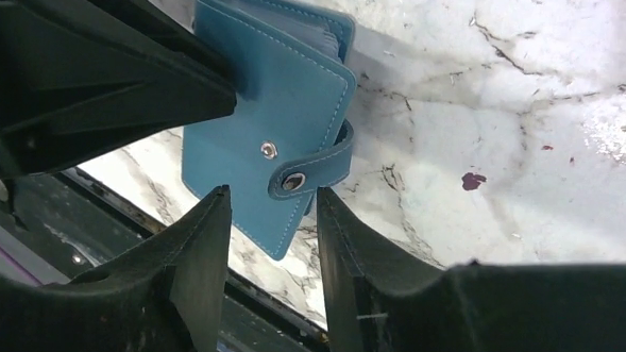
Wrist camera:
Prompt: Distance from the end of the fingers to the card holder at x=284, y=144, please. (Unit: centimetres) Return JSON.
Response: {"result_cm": 3.2}

